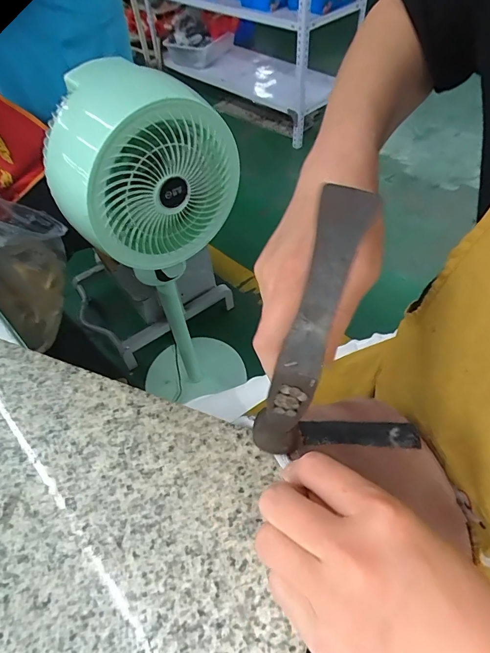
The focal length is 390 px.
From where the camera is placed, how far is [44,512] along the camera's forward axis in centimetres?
22.7

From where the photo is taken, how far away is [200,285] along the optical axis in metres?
1.217

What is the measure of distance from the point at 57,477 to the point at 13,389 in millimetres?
80

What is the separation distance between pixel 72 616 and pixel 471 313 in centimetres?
25.0

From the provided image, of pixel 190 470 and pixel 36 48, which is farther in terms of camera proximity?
pixel 36 48

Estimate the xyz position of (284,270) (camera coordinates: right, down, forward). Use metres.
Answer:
(0.020, -0.027, 0.190)

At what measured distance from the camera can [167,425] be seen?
25.8 cm

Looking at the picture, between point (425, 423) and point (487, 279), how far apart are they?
112 millimetres

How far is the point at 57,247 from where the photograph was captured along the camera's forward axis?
74.6cm

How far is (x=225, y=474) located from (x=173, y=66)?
2.740 meters

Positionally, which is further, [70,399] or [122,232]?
[122,232]

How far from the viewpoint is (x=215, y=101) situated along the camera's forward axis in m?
2.369

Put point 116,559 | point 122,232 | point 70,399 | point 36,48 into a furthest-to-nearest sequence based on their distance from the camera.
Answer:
point 36,48, point 122,232, point 70,399, point 116,559

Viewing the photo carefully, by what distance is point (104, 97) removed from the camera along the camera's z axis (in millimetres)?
489

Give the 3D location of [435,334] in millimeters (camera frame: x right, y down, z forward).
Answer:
(112, 5, 227)

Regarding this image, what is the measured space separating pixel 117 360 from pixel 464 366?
3.984 ft

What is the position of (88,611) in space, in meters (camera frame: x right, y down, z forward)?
(-0.079, 0.144, 0.197)

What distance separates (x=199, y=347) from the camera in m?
1.184

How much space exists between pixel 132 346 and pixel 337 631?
1072mm

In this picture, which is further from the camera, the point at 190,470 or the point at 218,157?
the point at 218,157

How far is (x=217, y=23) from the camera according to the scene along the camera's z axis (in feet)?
7.199

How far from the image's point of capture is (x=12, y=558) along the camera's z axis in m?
0.213

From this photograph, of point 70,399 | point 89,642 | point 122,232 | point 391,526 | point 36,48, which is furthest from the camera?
point 36,48
